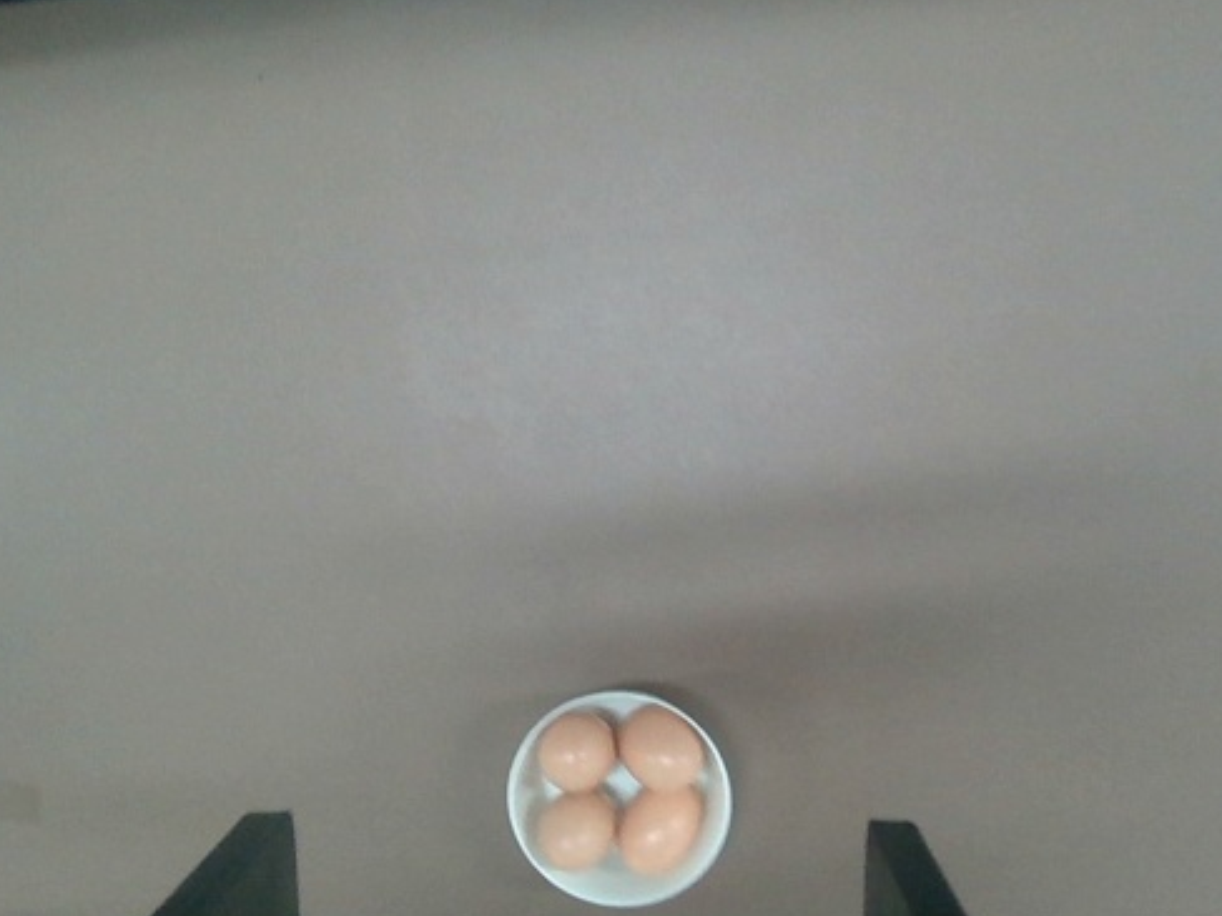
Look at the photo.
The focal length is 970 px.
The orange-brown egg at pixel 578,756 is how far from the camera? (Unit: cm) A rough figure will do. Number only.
51
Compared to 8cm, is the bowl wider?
yep
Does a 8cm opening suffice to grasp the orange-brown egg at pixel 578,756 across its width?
yep
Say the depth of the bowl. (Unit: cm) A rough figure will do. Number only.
53
